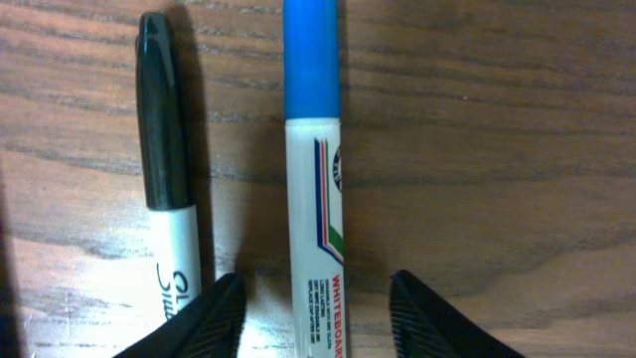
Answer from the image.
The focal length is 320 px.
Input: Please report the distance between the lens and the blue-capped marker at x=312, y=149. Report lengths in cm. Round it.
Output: 8 cm
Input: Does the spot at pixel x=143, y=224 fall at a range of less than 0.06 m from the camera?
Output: Nope
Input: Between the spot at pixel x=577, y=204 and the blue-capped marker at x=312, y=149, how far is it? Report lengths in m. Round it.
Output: 0.09 m
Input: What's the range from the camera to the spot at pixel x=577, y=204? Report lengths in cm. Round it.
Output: 11 cm
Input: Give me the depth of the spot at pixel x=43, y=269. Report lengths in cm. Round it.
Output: 10 cm
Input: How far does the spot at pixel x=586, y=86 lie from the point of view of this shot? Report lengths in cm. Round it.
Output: 10 cm
